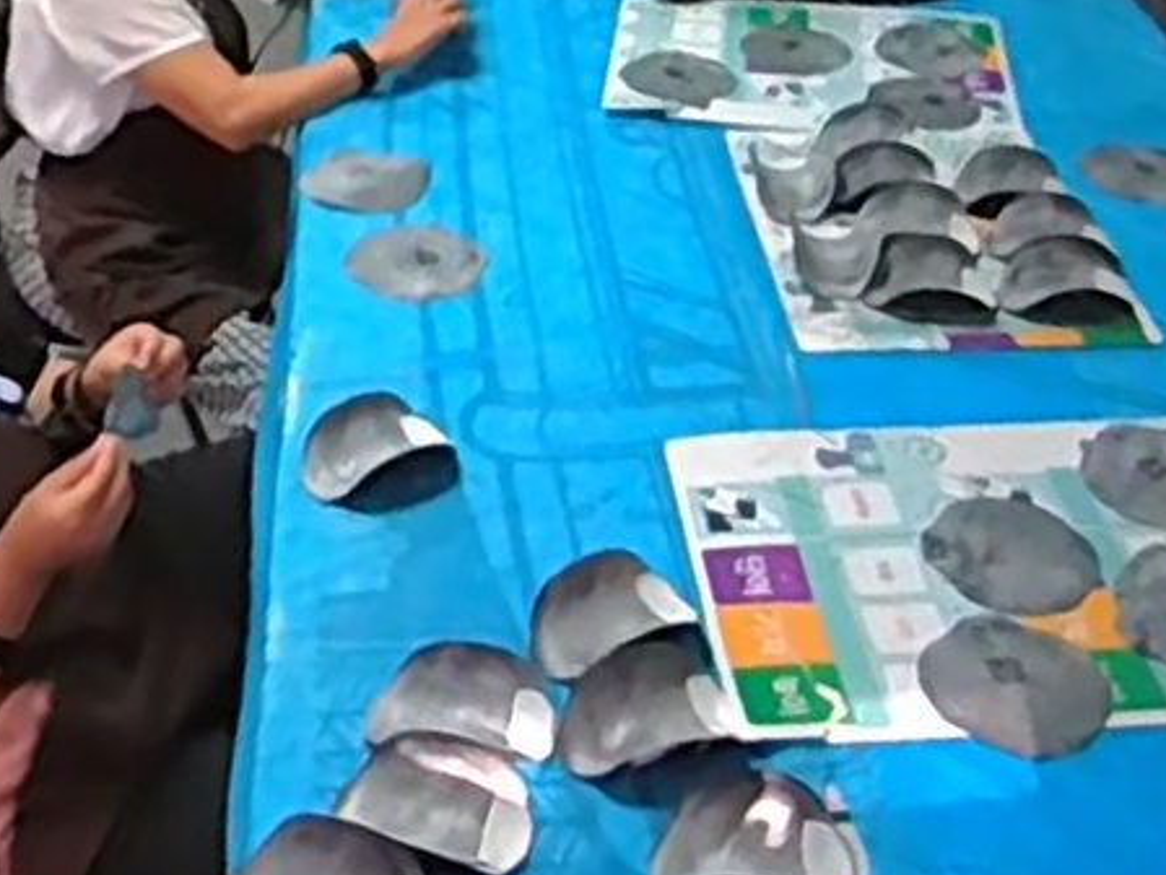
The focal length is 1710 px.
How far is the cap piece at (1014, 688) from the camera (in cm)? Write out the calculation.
Endpoints: (920, 655), (1108, 725)
True span ~ 16.4 cm
Apparent span = sqrt((1108 - 920)**2 + (725 - 655)**2) = 201 px
Depth = focal length * true span / apparent span = 1710 * 16.4 / 201 = 139.5 cm
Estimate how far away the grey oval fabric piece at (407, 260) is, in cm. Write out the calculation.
Endpoints: (346, 260), (483, 268)
True span ~ 15.1 cm
Apparent span = sqrt((483 - 346)**2 + (268 - 260)**2) = 137 px
Depth = focal length * true span / apparent span = 1710 * 15.1 / 137 = 188.5 cm
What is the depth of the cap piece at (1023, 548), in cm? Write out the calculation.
Endpoints: (923, 555), (1098, 556)
True span ~ 15.7 cm
Apparent span = sqrt((1098 - 923)**2 + (556 - 555)**2) = 175 px
Depth = focal length * true span / apparent span = 1710 * 15.7 / 175 = 153.4 cm
